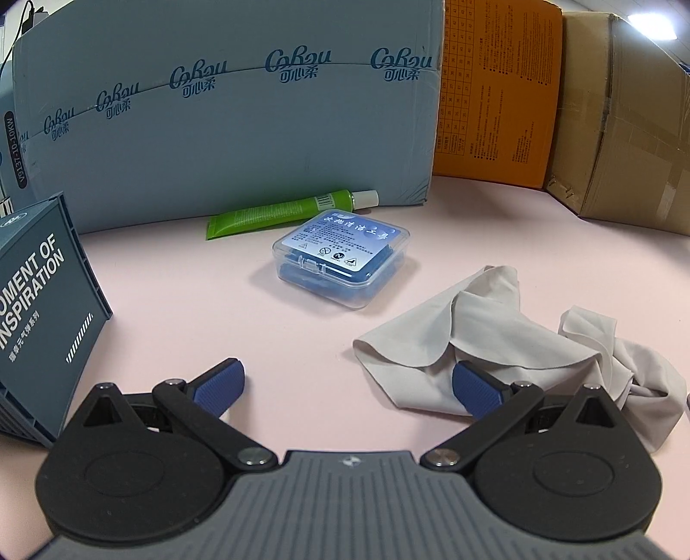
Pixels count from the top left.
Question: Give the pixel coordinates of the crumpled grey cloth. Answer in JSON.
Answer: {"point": [495, 340]}

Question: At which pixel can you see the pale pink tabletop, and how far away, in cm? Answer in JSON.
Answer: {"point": [181, 275], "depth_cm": 21.7}

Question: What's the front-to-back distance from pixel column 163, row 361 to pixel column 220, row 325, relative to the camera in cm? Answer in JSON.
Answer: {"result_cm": 2.5}

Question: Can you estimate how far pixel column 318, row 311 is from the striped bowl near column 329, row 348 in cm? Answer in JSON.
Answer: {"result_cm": null}

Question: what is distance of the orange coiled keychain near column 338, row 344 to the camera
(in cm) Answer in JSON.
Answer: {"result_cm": null}

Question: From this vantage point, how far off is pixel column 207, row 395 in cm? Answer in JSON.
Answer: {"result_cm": 9.8}

